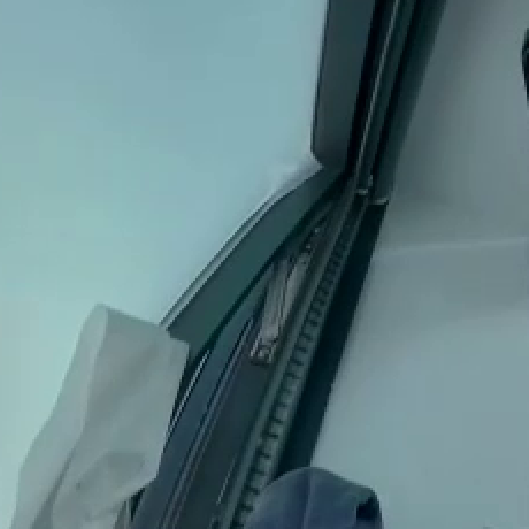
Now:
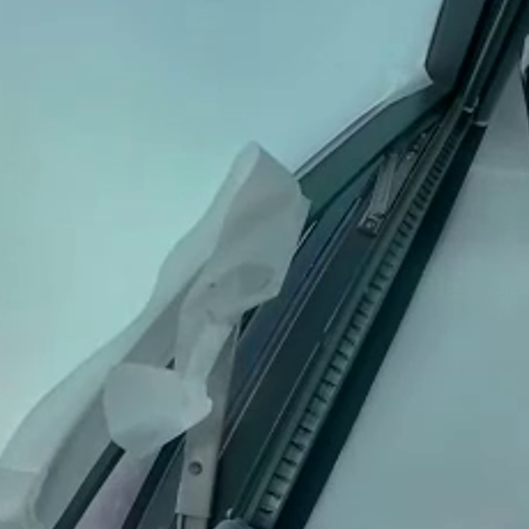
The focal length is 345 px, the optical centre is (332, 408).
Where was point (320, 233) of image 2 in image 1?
[212, 370]
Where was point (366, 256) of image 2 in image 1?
[262, 389]
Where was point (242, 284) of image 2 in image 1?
[114, 474]
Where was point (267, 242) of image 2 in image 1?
[136, 418]
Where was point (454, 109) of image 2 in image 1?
[346, 193]
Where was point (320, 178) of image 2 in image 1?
[200, 311]
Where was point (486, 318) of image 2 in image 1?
[410, 428]
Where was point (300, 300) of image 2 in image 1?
[194, 459]
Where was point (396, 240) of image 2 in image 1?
[291, 372]
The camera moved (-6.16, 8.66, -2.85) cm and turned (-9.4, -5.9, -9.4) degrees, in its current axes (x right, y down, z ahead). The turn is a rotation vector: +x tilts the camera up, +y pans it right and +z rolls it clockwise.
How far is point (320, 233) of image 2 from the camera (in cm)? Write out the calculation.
Same point in image 1: (212, 370)
Lens distortion: too large to triangulate
Estimated depth ~ 34.8 cm
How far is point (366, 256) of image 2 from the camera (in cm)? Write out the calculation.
Same point in image 1: (262, 389)
Lens distortion: too large to triangulate
Estimated depth ~ 33.8 cm
